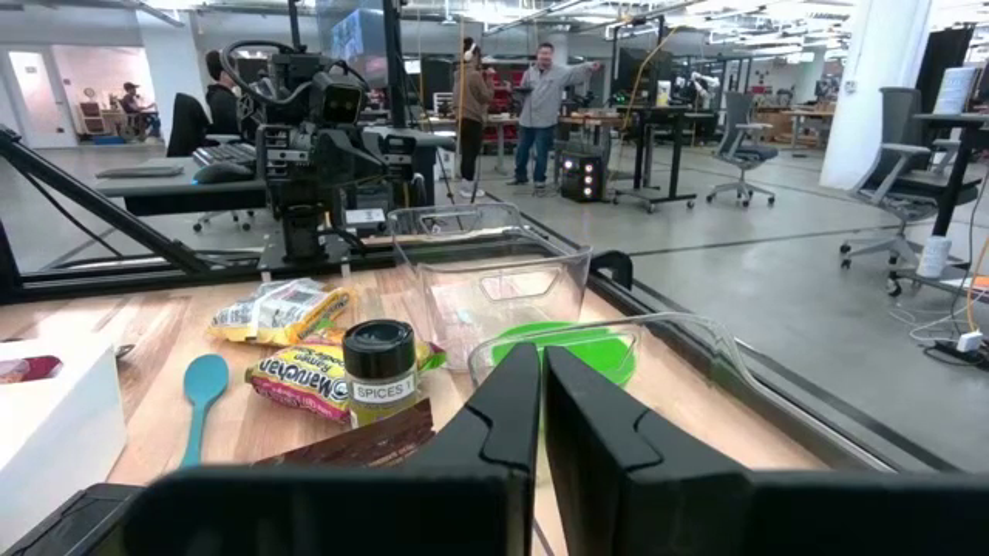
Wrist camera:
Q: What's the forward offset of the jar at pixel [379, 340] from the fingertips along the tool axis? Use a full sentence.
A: Along the tool axis, the jar at pixel [379, 340] sits beyond the tool tip by 0.177 m.
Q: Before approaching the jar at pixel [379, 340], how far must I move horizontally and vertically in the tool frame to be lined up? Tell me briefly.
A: You'd move 0.081 m to the left and 0.086 m down.
